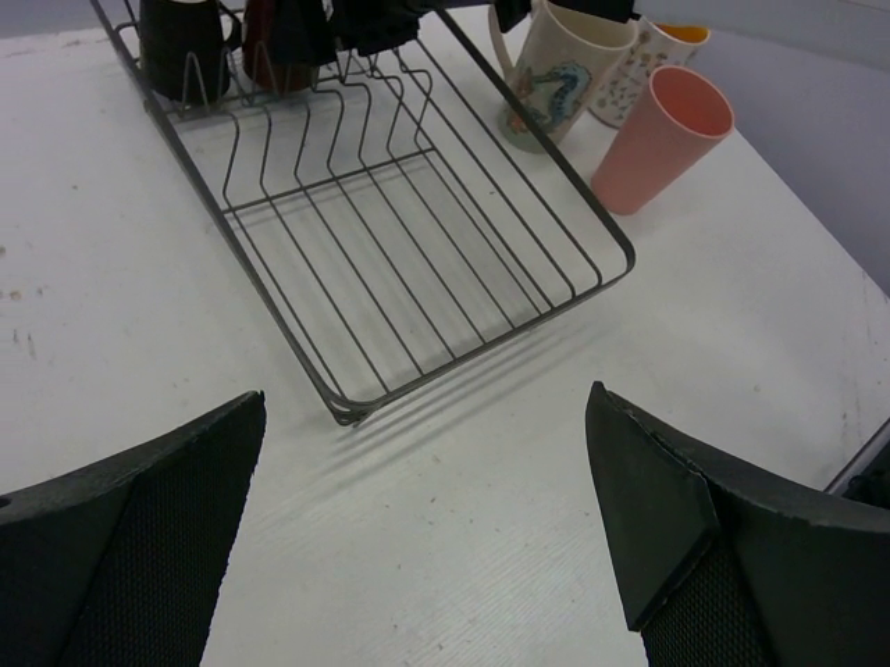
Taking image rows numbered from the bottom, is the row of the pink cup minus the row of the cream mug seen at (x=573, y=49) negative or positive? Format: JSON
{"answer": "negative"}
To stop the brown mug seen at (x=282, y=79) from being pushed sideways into the pink cup, which side of the brown mug seen at (x=282, y=79) should a stopper go on, left or right, as the camera sees it? Format: JSON
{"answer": "right"}
From the camera's view, which of left or right makes the statement 'the brown mug seen at (x=282, y=79) lies to the ___ of the pink cup' true? Format: JSON
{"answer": "left"}
